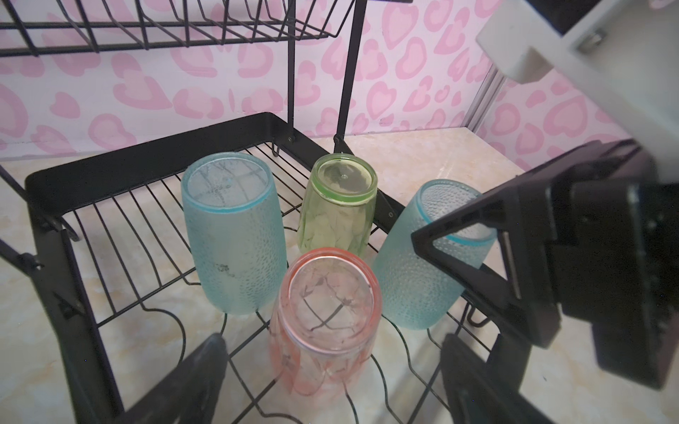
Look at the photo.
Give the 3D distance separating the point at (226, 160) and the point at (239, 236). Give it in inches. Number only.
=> 2.0
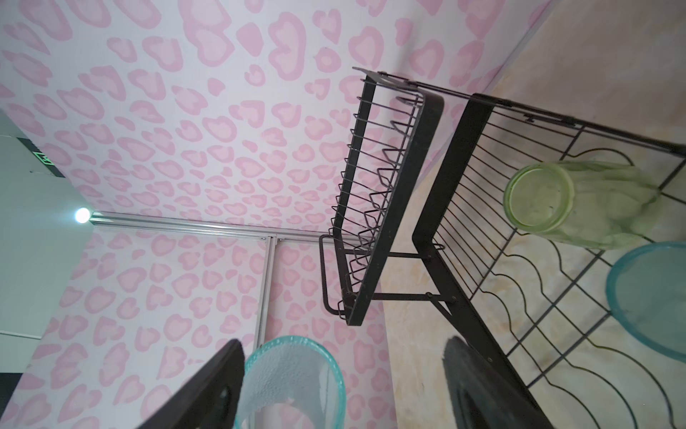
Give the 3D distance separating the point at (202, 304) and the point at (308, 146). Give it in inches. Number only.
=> 22.5
